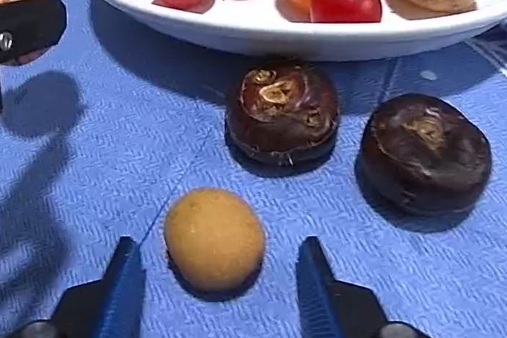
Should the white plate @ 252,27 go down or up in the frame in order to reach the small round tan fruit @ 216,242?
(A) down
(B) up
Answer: A
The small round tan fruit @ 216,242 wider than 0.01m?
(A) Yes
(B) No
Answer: A
